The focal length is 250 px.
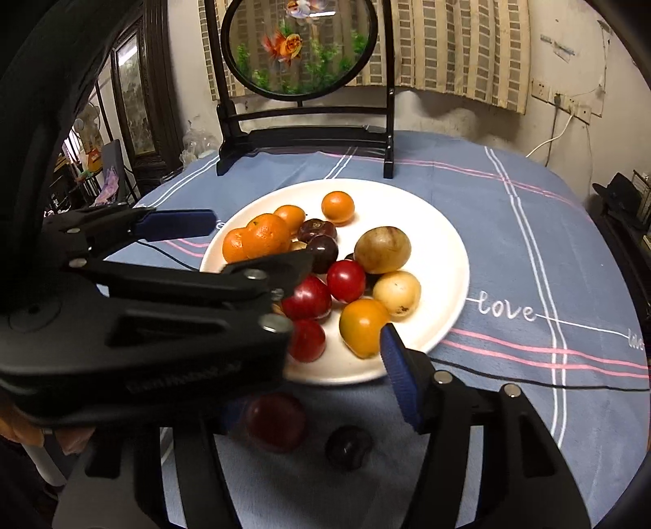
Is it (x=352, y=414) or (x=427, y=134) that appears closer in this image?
(x=352, y=414)

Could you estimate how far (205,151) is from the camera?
124.7 cm

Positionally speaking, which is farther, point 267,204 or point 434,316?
point 267,204

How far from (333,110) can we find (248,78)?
188 mm

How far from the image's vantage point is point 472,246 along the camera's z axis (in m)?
0.25

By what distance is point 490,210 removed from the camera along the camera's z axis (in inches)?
11.31

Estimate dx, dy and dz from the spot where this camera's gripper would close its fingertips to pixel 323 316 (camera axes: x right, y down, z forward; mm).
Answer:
(0, 2, 61)

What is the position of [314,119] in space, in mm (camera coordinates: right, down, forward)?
(-37, -677, 1016)

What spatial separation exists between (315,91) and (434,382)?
475 mm

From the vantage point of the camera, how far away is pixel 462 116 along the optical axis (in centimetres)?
77.0

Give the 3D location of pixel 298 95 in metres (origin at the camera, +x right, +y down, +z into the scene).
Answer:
(-0.045, -0.318, 0.390)

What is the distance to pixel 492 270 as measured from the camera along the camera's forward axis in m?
0.22

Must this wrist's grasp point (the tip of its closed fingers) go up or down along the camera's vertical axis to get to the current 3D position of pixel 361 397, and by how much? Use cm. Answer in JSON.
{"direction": "down", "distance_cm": 5.8}

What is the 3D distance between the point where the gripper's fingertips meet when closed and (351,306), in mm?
50

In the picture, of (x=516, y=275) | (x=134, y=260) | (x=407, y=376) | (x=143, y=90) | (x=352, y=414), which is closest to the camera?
(x=407, y=376)

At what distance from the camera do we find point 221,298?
0.06 m

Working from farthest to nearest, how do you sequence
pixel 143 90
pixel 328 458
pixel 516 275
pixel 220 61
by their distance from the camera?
pixel 143 90
pixel 220 61
pixel 516 275
pixel 328 458

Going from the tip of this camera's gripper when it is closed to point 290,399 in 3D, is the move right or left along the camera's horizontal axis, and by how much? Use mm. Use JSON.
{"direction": "left", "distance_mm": 21}

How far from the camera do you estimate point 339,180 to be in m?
0.31

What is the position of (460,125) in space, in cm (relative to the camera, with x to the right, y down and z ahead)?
(57.2, -57.9, 80.3)

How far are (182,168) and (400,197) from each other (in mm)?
1391

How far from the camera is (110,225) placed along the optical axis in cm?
8.6

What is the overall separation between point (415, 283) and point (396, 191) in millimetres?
149

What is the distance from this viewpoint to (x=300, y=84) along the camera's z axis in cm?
37.5

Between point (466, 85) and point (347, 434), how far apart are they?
100.0cm

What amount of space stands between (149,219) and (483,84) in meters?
0.97

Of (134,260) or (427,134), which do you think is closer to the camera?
(134,260)
